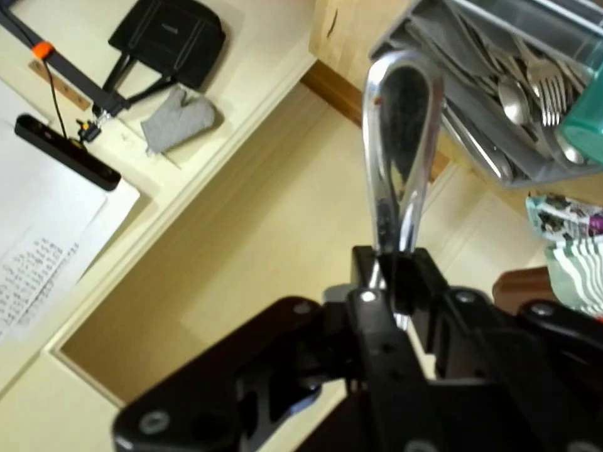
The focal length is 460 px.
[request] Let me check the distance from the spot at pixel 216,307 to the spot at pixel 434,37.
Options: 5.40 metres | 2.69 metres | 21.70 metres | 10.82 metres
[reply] 2.69 metres
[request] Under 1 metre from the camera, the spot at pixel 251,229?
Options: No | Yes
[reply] No
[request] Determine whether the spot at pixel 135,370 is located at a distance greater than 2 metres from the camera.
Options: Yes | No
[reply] Yes
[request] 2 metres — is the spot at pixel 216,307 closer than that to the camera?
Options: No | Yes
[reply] No
